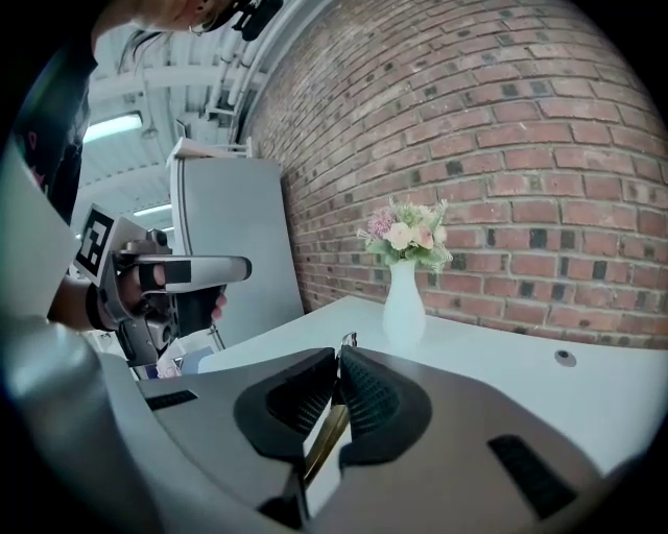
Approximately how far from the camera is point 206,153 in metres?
0.56

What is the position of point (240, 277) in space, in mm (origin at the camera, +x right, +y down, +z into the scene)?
(-92, 10, 139)

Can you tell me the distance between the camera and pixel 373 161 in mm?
468

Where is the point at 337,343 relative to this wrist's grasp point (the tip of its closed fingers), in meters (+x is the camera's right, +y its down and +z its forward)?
(0.012, 0.157, 0.301)

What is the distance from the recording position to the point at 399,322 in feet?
1.11

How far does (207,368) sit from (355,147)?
2.844 ft

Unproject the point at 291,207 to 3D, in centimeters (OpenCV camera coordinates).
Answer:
(-28.1, -38.4, 95.2)

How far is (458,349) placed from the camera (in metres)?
0.29

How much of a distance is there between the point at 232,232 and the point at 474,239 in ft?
3.11

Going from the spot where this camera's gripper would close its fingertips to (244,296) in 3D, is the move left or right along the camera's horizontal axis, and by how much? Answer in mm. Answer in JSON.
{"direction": "left", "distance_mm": 470}

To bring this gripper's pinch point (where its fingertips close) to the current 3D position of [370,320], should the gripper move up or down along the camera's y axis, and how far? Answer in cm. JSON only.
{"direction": "down", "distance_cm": 12.2}

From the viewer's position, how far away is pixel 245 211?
28.83 inches

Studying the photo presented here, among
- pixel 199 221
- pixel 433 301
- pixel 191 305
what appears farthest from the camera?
pixel 199 221

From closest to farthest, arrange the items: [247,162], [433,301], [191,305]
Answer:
[191,305]
[433,301]
[247,162]

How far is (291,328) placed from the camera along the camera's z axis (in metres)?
0.52

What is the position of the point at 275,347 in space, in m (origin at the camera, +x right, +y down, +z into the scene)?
(-0.178, 0.237, 0.417)

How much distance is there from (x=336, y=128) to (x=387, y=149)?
0.942 ft

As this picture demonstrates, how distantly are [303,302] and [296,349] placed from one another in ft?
2.54

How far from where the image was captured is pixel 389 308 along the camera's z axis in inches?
13.81

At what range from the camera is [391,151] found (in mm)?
411

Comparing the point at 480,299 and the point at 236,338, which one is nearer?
the point at 480,299

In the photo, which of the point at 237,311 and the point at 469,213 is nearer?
the point at 469,213

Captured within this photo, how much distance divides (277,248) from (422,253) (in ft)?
2.56

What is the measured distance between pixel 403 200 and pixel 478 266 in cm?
27.9

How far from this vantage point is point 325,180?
0.67 metres

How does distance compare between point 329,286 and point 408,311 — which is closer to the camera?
point 408,311

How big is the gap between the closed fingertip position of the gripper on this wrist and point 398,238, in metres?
0.20
